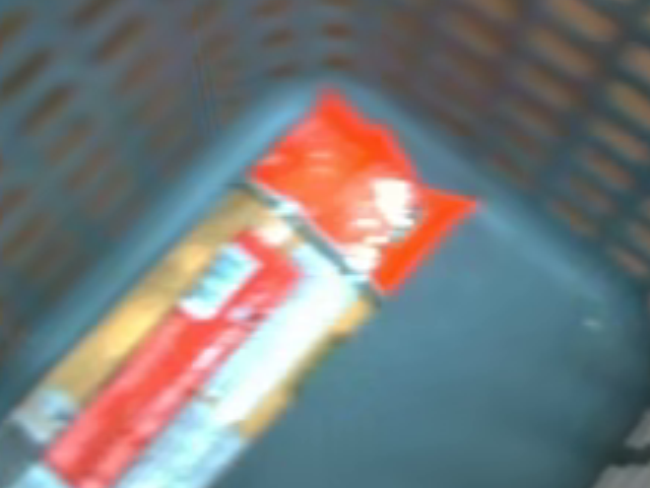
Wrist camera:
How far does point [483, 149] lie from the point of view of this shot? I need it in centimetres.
Its depth is about 42.9 centimetres.

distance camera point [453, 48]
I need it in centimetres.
Its depth is about 38.7 centimetres.

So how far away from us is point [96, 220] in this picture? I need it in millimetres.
Roughly 409 millimetres from the viewpoint.

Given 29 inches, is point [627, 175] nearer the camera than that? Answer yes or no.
Yes

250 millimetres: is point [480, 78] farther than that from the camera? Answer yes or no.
Yes

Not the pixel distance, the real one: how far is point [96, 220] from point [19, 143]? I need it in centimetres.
Just about 7.2 centimetres.

